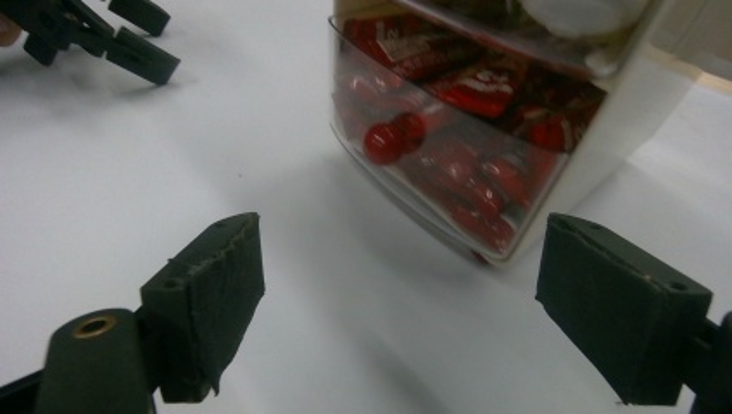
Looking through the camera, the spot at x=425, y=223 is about 19.8 centimetres away.
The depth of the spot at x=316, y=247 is 18.3 centimetres.
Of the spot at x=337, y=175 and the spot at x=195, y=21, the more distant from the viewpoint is the spot at x=195, y=21.
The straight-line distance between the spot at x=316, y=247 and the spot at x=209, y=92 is 15.9 centimetres.
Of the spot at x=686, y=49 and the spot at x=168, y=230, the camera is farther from the spot at x=168, y=230.
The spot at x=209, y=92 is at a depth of 26.8 centimetres.
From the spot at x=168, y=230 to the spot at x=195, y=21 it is 25.1 centimetres.
